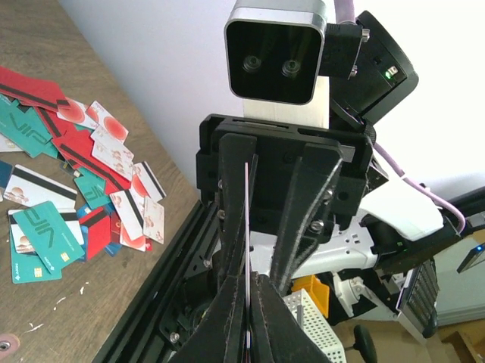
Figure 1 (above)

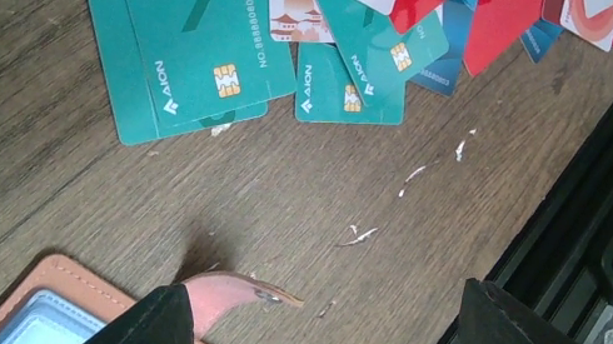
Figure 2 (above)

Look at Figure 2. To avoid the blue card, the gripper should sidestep left.
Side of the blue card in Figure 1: left.
